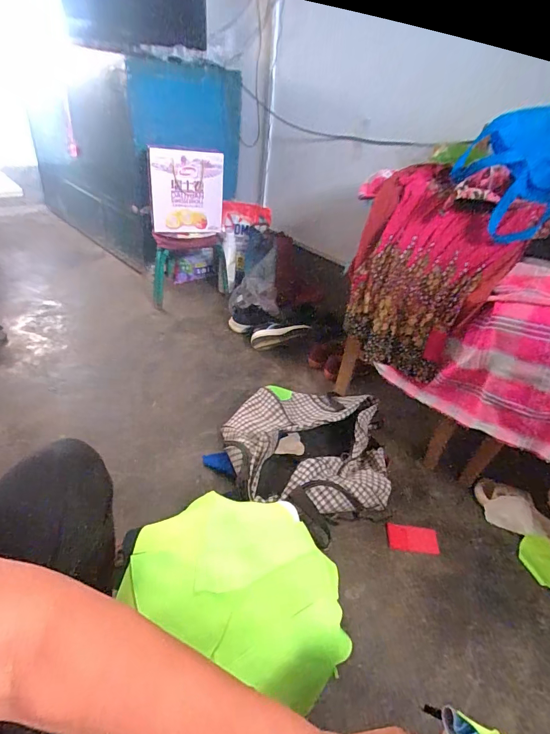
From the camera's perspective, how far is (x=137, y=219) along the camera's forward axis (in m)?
1.836

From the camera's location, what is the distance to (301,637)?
53.7cm

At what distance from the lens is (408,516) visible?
1.085m

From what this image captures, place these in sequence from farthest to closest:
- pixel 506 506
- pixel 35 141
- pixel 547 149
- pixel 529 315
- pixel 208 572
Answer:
pixel 35 141 → pixel 506 506 → pixel 547 149 → pixel 529 315 → pixel 208 572

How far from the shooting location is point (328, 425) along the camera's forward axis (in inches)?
46.77

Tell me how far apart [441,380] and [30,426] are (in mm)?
1161

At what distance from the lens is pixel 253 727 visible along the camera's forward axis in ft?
0.832

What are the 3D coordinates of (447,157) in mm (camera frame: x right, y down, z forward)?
(481, -583, 1101)

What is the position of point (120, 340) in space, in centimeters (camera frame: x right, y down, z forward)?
(-61.9, -10.5, 158.1)

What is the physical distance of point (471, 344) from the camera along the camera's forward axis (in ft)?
3.017

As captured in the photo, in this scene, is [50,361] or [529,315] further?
[50,361]

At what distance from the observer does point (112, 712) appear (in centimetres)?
24.5

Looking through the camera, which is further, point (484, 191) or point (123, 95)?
point (123, 95)

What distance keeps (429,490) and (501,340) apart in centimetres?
52.7

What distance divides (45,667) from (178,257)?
69.26 inches

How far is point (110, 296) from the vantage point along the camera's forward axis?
180.8 cm

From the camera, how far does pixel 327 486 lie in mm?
994

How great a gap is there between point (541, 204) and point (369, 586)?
3.093ft

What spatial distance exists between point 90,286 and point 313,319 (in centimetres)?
106.9

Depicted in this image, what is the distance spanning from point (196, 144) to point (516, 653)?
7.302ft

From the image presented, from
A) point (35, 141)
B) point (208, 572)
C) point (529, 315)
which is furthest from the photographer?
point (35, 141)

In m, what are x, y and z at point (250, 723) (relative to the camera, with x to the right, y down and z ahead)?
(-0.016, 0.230, 0.255)

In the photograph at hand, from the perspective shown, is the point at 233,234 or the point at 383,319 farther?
the point at 233,234
